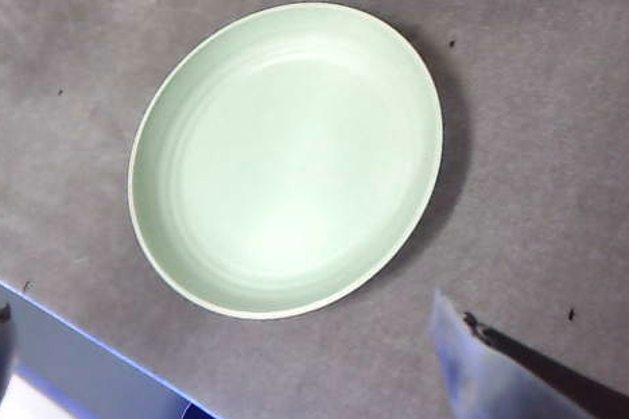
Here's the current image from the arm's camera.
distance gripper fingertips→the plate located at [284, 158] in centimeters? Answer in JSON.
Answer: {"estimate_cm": 25.5}
